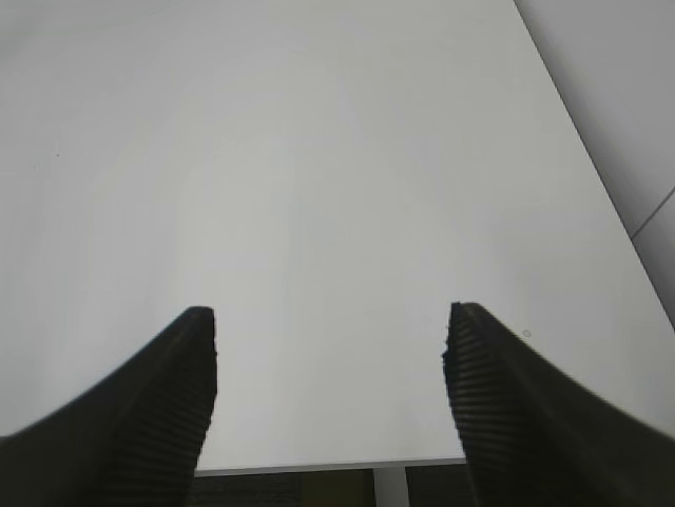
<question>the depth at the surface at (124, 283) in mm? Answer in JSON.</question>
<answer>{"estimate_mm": 385}</answer>
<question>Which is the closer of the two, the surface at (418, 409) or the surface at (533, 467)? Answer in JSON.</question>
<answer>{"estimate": "surface at (533, 467)"}</answer>
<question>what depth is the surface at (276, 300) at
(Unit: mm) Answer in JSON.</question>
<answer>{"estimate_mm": 386}</answer>
